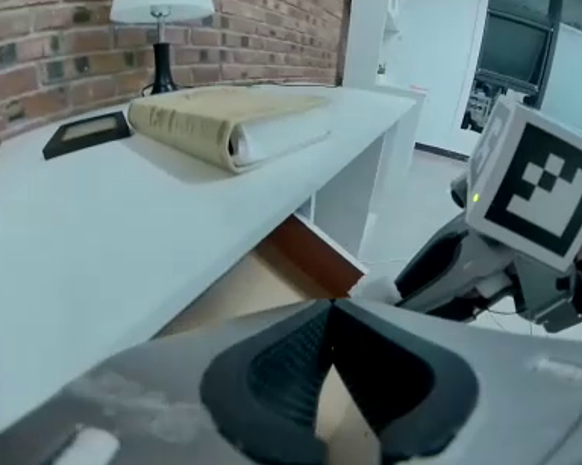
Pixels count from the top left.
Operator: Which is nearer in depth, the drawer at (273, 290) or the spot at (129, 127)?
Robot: spot at (129, 127)
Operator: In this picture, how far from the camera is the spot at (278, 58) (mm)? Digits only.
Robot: 838
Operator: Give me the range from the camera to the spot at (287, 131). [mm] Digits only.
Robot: 194
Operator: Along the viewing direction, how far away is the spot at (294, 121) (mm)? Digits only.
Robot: 196
